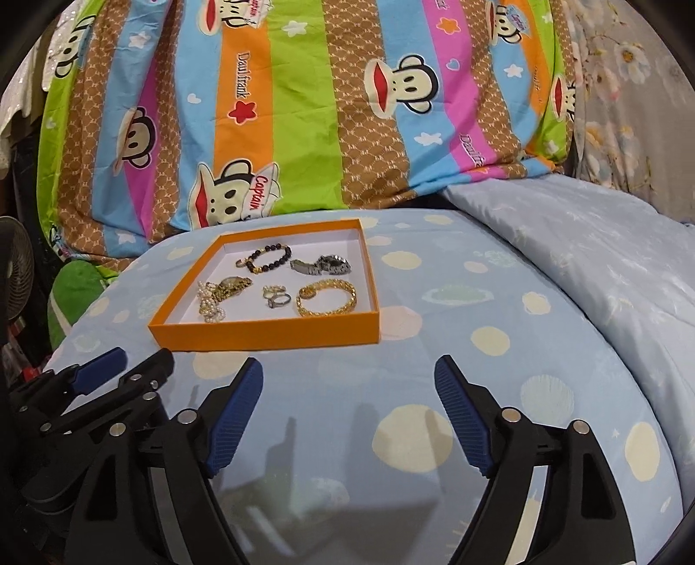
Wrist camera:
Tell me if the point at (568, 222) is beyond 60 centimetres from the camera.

no

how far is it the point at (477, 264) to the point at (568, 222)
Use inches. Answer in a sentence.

The vector from the point at (477, 264) to the point at (568, 222) has a length of 9.2 inches.

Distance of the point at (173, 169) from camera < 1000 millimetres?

yes

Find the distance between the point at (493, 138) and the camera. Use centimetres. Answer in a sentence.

The point at (493, 138) has a depth from the camera of 54.8 centimetres.

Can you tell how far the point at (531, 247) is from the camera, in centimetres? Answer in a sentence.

In this image, the depth of the point at (531, 247) is roughly 28.4 centimetres.

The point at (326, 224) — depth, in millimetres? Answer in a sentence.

The point at (326, 224) lies at roughly 361 millimetres from the camera.

